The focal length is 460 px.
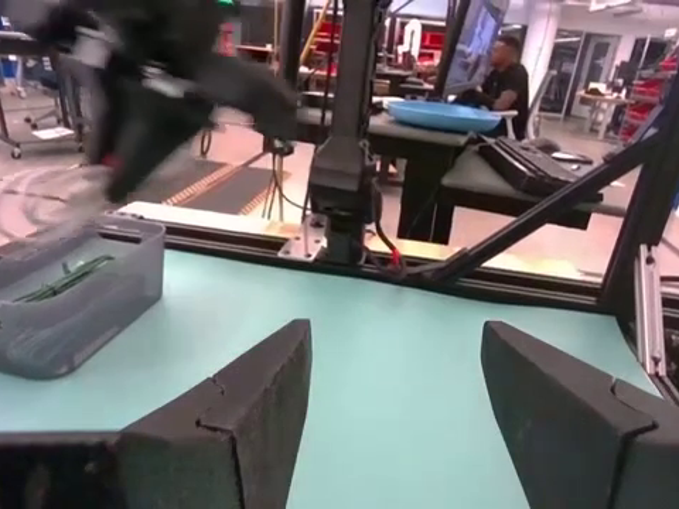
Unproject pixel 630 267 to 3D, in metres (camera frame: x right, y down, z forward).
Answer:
(0.387, 0.018, 0.590)

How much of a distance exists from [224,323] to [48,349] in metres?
0.181

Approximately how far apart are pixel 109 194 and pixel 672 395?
0.567m

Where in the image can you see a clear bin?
(43, 291)

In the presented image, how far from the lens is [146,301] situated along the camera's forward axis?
557 mm

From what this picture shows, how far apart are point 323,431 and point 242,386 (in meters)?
0.363

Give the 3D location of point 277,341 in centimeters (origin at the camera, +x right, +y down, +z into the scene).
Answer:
(-1.2, 1.7, 9.2)

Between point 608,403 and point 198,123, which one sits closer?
point 608,403

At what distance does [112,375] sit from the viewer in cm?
45.4

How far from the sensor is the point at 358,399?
45.0 cm

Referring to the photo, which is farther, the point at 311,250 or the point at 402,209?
the point at 402,209

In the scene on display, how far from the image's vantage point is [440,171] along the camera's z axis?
3.423 feet

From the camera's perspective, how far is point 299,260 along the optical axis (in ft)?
2.269

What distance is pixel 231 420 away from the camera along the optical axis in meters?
0.061

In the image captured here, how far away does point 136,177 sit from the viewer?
0.283 metres

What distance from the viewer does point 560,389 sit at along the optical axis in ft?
0.232

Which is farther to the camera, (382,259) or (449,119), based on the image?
(449,119)

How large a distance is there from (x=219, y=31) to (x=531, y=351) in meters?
0.270
